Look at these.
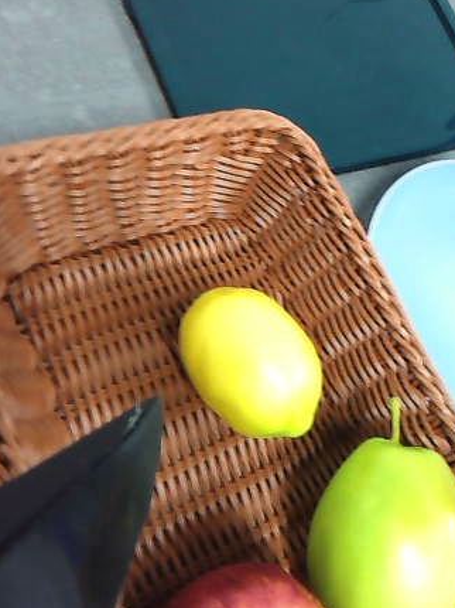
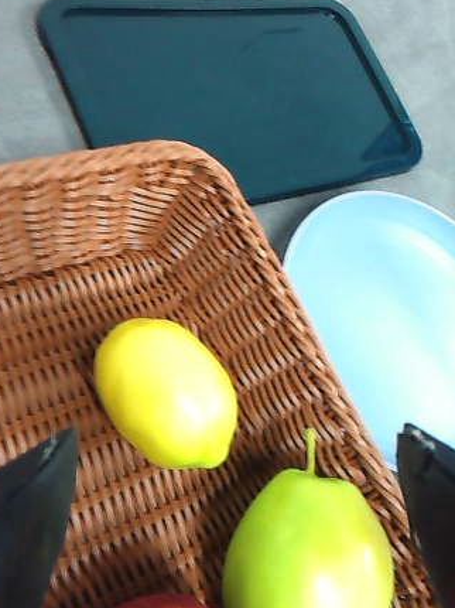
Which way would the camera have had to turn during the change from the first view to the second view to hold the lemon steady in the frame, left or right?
left
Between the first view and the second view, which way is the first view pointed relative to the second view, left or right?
left
